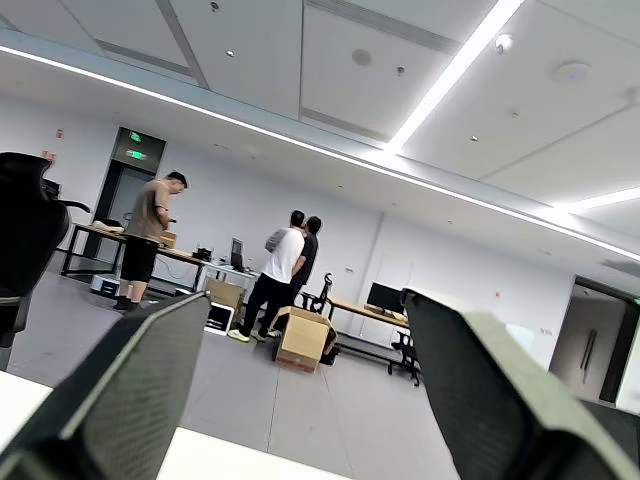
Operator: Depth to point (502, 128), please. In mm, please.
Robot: 2441 millimetres
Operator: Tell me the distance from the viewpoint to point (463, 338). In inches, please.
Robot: 2.6 inches
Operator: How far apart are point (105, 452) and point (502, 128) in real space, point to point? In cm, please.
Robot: 304.0 centimetres
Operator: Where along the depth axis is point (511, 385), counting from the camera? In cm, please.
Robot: 5.2 centimetres
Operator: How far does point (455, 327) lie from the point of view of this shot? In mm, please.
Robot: 70 millimetres
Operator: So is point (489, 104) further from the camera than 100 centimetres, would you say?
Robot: Yes
